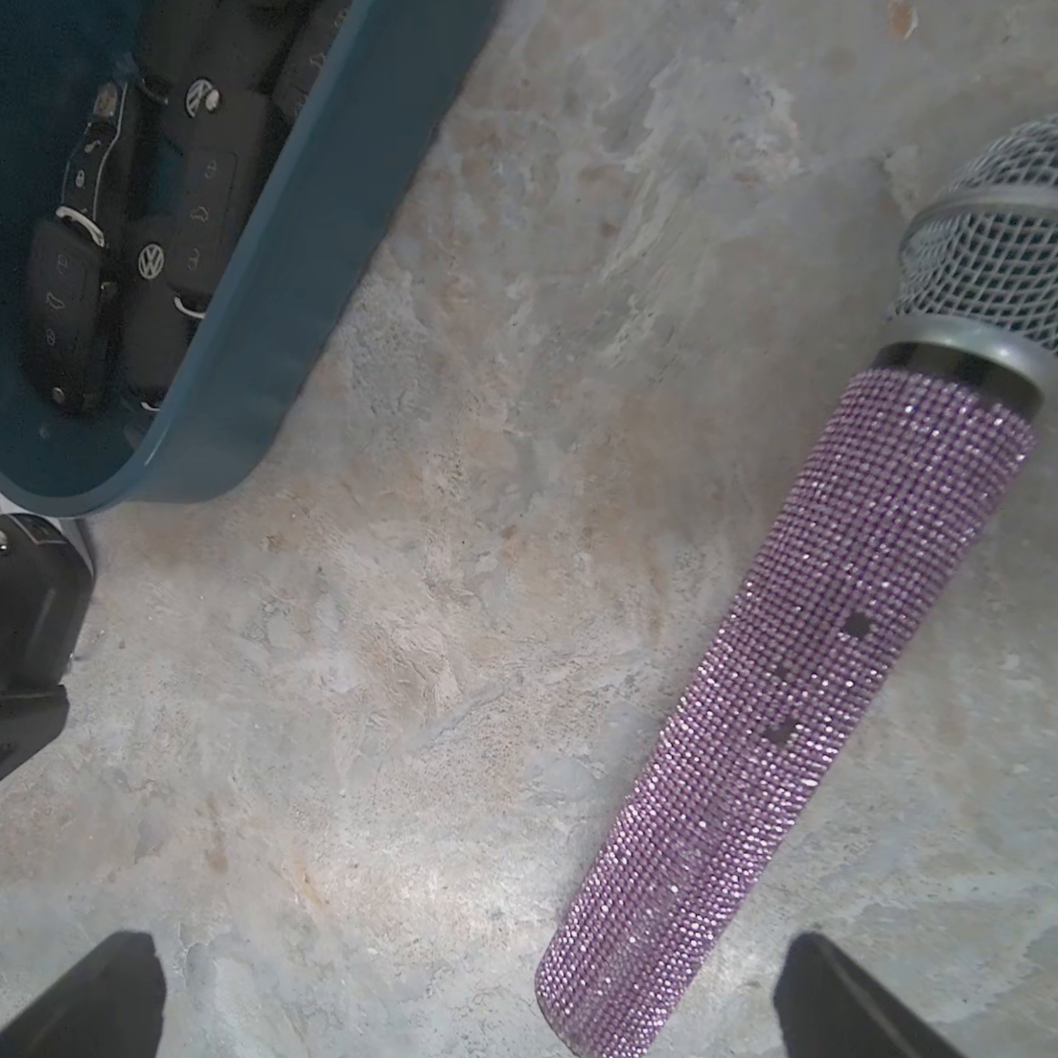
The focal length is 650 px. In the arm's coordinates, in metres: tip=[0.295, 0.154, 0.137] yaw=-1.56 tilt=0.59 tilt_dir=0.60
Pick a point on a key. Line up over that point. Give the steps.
Key: at (30, 582)
Going straight down, the gripper lands at: (602, 759)
Offset right in the picture ≈ -0.164 m
Offset up in the picture ≈ 0.052 m
Picture right, in the arm's axes = (cos(yaw), sin(yaw)) = (cos(-1.56), sin(-1.56)) = (0.011, -1.000)
Picture up, in the arm's axes = (-sin(yaw), cos(yaw)) = (1.000, 0.011)
Move = offset right × picture right + offset up × picture up = -0.164 × (0.011, -1.000) + 0.052 × (1.000, 0.011) = (0.050, 0.165) m
New position = tip + move = (0.295, 0.154) + (0.050, 0.165) = (0.345, 0.319) m
Length of the move = √(0.050² + 0.165²) = 0.172 m
Lined up before moving (within 0.02 m)? 0.172 ≥ 0.02, so no
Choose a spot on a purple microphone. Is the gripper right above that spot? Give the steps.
Purple microphone: at (835, 621)
Going straight down, the gripper lands at: (602, 759)
Offset right in the picture ≈ 0.060 m
Offset up in the picture ≈ 0.044 m
Picture right, in the arm's axes = (cos(yaw), sin(yaw)) = (cos(-1.56), sin(-1.56)) = (0.011, -1.000)
Picture up, in the arm's axes = (-sin(yaw), cos(yaw)) = (1.000, 0.011)
Move = offset right × picture right + offset up × picture up = 0.060 × (0.011, -1.000) + 0.044 × (1.000, 0.011) = (0.045, -0.060) m
New position = tip + move = (0.295, 0.154) + (0.045, -0.060) = (0.340, 0.094) m
Length of the move = √(0.045² + (-0.060)²) = 0.075 m
Lined up (within 0.02 m)? 0.075 ≥ 0.02, so no
